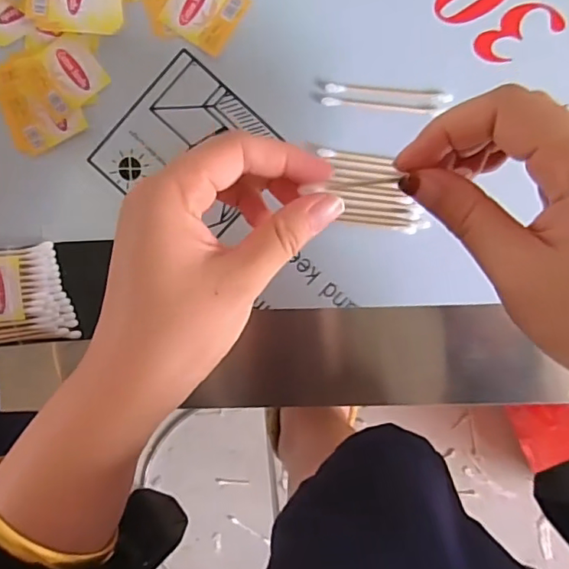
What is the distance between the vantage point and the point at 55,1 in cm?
29.3

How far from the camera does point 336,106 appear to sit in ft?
1.05

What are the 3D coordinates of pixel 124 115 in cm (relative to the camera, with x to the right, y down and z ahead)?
(-9.8, -10.3, 31.6)

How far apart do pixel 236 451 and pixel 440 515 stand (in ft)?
1.99

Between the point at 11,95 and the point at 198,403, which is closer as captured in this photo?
the point at 11,95

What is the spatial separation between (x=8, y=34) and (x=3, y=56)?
0.01 metres

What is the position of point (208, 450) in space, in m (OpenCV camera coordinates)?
(-0.115, 0.246, 0.806)

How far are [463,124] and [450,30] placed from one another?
13.5 centimetres

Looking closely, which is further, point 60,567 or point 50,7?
point 50,7

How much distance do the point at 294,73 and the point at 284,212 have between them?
0.432 ft

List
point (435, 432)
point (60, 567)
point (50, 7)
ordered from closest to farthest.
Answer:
point (60, 567) → point (50, 7) → point (435, 432)

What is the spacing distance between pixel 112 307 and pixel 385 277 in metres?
0.18

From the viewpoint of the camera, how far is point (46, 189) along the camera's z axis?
0.32 meters

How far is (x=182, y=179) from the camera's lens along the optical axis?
0.21 metres

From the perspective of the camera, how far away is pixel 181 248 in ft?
0.69

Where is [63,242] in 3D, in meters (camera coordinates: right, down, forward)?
(-0.138, -0.026, 0.324)

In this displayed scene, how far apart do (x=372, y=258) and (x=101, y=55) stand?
8.08 inches

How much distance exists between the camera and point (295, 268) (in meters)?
0.33

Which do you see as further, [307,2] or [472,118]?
[307,2]

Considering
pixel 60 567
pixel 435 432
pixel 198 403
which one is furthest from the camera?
pixel 435 432

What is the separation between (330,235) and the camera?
33.4cm

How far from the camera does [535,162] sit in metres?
0.21

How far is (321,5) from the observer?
31.2 cm
